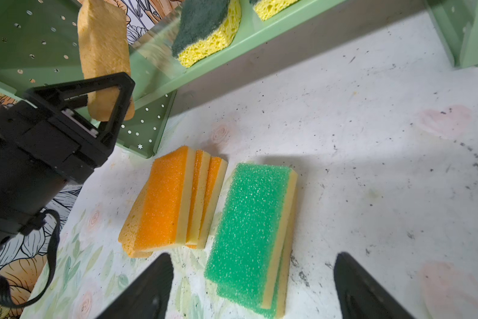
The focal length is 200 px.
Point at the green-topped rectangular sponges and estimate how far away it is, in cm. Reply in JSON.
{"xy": [248, 226], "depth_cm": 19.6}
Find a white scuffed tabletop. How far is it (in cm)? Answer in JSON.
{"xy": [376, 144], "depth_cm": 20.4}
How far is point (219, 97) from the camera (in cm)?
39.7
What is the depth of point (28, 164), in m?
0.148
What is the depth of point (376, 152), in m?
0.201
